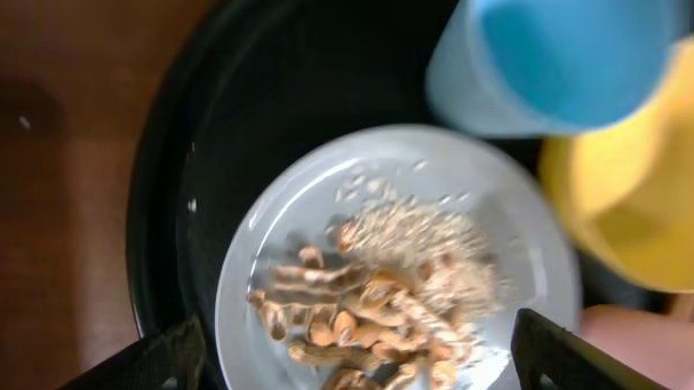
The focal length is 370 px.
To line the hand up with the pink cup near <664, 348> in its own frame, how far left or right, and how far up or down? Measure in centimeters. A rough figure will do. Right by 13 centimeters / down by 5 centimeters.
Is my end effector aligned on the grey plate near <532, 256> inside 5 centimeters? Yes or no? No.
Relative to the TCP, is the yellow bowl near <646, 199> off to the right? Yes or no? Yes.
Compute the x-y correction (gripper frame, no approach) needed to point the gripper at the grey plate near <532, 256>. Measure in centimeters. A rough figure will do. Right by 10 centimeters / down by 5 centimeters.
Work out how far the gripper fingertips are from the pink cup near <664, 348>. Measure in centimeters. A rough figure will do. 14 centimeters.
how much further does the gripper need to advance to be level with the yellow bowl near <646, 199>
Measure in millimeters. 126 millimeters.
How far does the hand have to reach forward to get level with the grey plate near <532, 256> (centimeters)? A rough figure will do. 10 centimeters.
